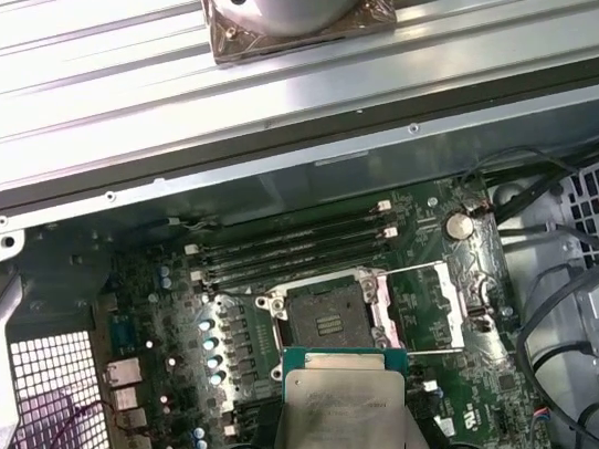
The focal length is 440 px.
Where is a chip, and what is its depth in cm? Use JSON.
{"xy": [329, 319], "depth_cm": 33.3}
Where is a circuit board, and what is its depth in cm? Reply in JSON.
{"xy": [207, 319], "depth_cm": 33.6}
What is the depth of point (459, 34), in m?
0.374
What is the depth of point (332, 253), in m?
0.338
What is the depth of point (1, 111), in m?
0.377
